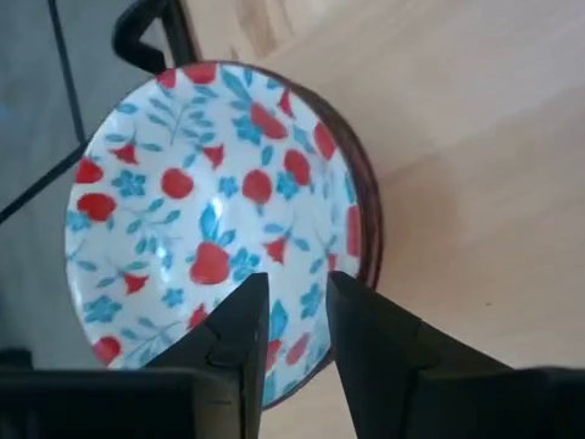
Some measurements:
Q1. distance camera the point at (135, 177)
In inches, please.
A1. 6.4 inches

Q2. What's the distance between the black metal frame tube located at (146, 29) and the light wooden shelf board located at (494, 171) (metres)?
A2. 0.446 metres

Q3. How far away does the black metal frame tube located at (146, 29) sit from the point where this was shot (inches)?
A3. 18.2 inches

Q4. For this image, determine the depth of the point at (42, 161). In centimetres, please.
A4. 220.5 centimetres

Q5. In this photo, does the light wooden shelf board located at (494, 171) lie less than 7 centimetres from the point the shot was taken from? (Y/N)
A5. N

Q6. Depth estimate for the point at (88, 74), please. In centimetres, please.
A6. 197.7 centimetres

